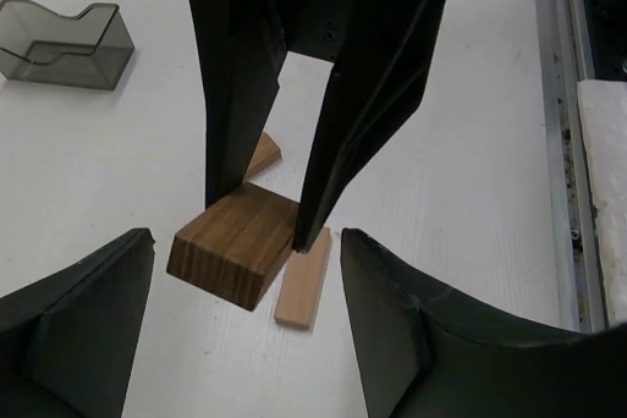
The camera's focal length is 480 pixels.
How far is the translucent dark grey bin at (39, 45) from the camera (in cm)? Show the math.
True size ≈ 9.0 cm
Edges: (51, 84), (55, 13)
Apparent size = √((55 - 51)² + (84 - 13)²) = 71 px
Depth = focal length × true size / apparent size = 480 × 9.0 / 71 = 60.8 cm
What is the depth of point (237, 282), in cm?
14.1
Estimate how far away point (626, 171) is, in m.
0.43
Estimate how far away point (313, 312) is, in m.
0.40
